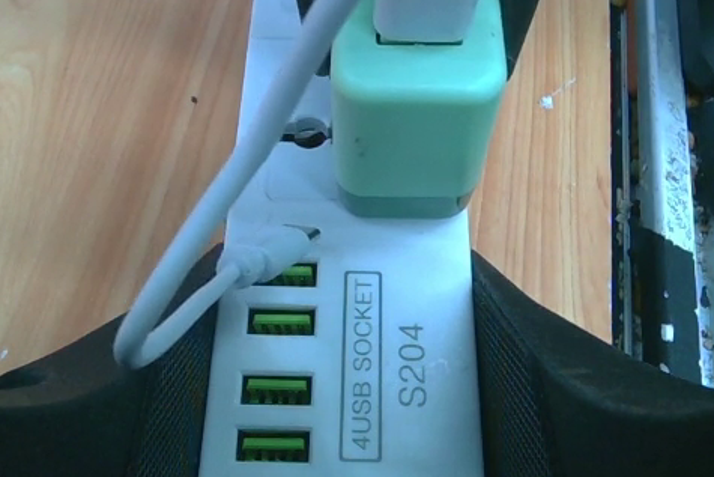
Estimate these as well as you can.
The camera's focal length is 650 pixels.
Prompt: Scanning the photo from top to bottom, do you reach the white power strip before the mint-green cube-shaped plug adapter?
Response: no

Prompt: With image rows numbered from the top starting at zero, is the row number of the white power strip smaller than that of the mint-green cube-shaped plug adapter?
Response: no

